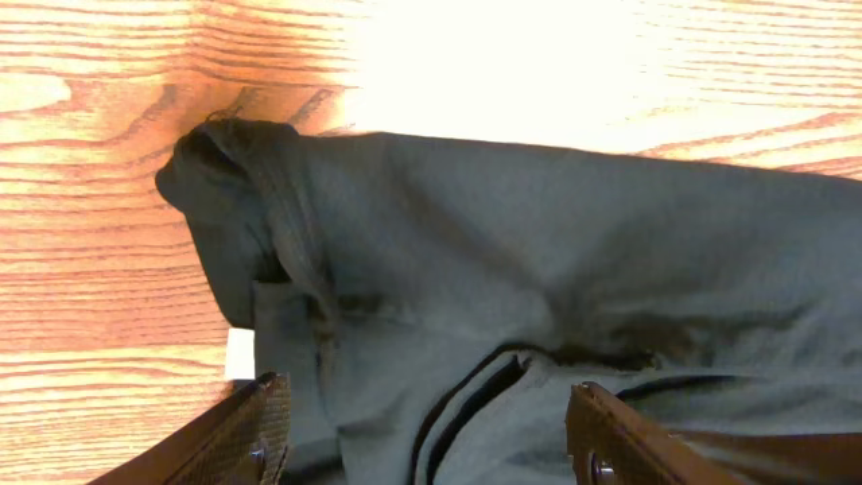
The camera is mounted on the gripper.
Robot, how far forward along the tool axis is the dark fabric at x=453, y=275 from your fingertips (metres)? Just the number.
0.112
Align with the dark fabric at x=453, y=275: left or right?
right
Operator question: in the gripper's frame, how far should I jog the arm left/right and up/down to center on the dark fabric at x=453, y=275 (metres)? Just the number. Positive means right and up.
0.010, -0.035
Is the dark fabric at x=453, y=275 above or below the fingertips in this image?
above
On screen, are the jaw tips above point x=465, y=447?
yes
